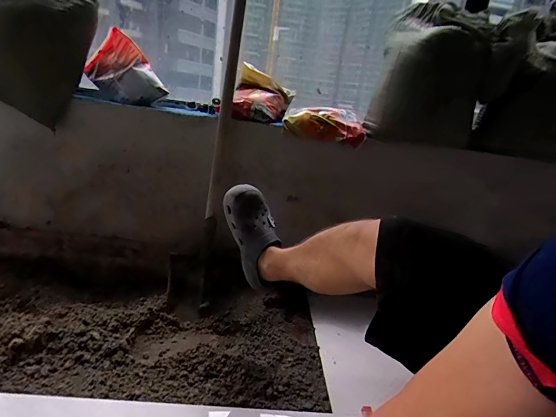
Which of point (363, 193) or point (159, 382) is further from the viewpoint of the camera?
point (363, 193)

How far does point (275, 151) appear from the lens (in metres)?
1.075

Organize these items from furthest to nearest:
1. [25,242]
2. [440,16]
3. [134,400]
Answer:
[25,242], [440,16], [134,400]

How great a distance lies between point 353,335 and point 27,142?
1.151 metres

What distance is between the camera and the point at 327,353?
943mm

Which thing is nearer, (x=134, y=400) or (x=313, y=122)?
(x=134, y=400)

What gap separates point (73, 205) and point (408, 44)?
1.178 meters

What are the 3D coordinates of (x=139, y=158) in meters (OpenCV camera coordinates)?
(-0.431, -0.155, 1.071)

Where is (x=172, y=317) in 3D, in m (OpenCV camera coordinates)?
(-0.301, 0.310, 0.976)

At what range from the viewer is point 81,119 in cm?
101.3

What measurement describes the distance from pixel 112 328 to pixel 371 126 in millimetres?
924

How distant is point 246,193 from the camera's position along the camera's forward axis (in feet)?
2.490

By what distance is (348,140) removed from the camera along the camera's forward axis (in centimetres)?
105.0

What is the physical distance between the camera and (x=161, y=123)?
102.2 cm

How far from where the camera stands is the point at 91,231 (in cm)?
118.1

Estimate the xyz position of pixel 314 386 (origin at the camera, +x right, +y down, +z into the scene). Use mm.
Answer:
(90, 431, 831)

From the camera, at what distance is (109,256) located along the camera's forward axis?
1.195 meters

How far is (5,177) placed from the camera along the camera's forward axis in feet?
3.549

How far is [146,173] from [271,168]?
398 mm

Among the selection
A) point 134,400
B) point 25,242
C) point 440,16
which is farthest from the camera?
point 25,242

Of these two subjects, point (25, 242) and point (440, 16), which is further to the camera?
point (25, 242)

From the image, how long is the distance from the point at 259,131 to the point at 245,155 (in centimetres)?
8.8

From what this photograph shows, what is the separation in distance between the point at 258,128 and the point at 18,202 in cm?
79.6
